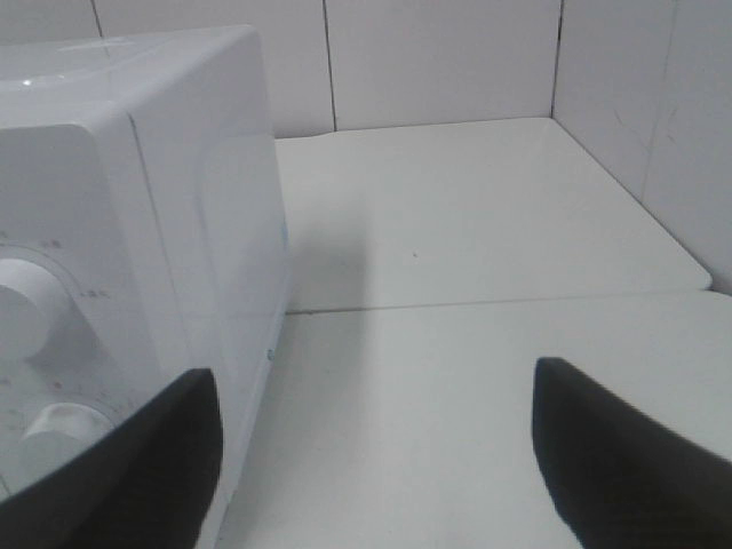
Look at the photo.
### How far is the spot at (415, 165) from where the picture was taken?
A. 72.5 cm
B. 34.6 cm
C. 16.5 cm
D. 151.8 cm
A.

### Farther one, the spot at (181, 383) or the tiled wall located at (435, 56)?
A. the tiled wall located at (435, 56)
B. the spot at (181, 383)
A.

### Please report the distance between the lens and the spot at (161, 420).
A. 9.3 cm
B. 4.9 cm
A.

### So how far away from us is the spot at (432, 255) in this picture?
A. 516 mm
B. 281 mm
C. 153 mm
A.

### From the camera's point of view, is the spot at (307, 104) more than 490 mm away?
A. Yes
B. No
A.

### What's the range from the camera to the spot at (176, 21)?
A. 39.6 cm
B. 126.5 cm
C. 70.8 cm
C.

